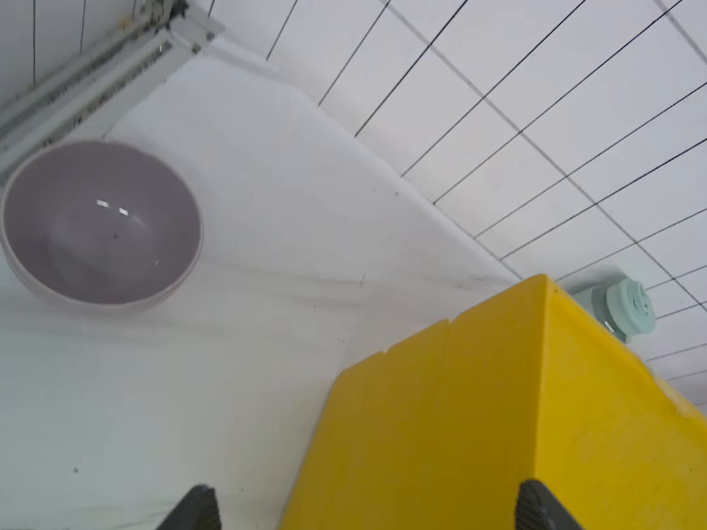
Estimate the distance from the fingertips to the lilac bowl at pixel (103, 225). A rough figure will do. 31cm
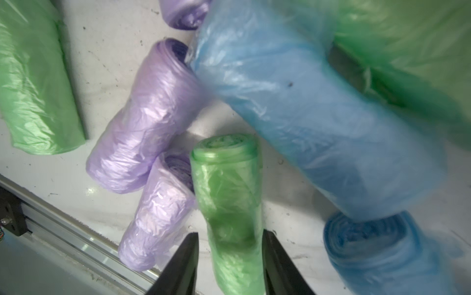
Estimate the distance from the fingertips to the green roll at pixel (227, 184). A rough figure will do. 4cm
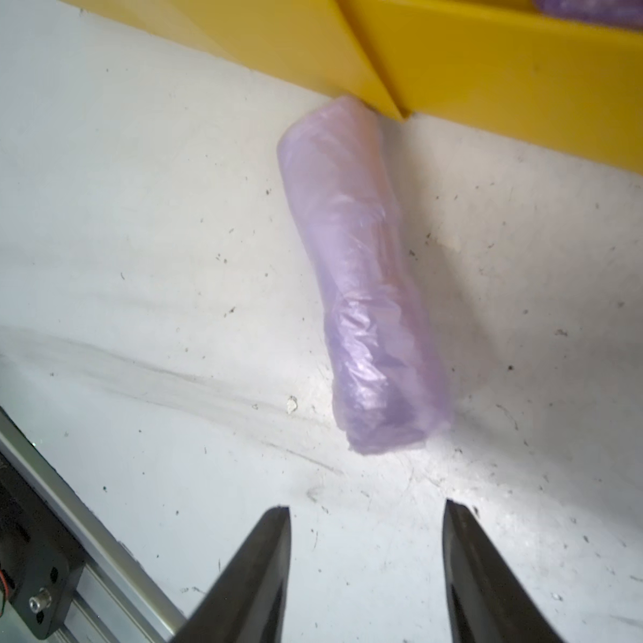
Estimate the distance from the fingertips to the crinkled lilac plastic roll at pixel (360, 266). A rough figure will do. 7cm
